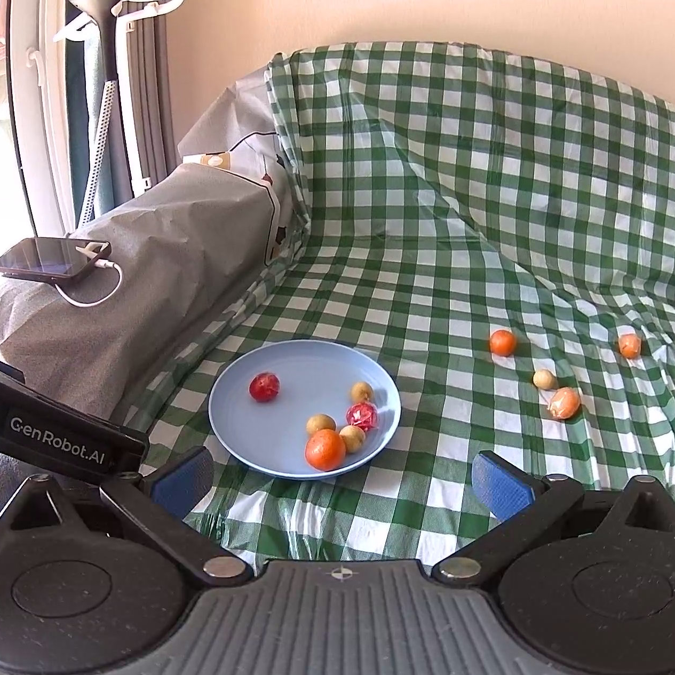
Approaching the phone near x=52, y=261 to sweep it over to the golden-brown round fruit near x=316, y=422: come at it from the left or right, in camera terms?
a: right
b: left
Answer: b
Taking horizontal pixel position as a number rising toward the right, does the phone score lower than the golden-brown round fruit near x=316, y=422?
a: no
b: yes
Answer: b
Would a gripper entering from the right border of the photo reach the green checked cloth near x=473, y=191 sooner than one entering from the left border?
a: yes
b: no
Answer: a
